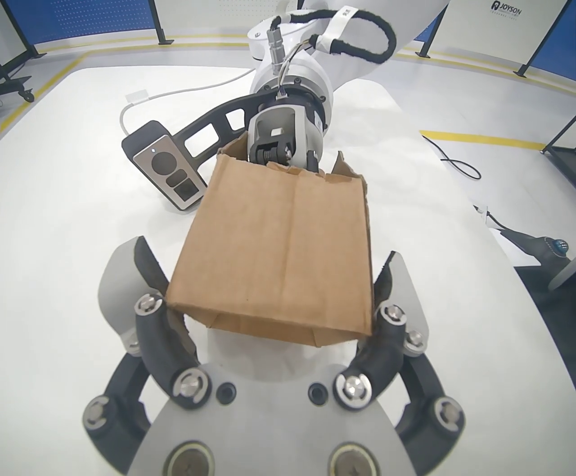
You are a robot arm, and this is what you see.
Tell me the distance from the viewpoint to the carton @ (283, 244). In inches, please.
3.7
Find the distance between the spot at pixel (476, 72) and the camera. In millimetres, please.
2170
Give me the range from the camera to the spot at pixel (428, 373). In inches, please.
2.8
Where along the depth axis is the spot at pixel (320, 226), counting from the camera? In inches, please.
4.0
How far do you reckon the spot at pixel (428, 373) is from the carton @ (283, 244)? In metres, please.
0.071
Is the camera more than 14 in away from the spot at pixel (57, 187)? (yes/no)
no
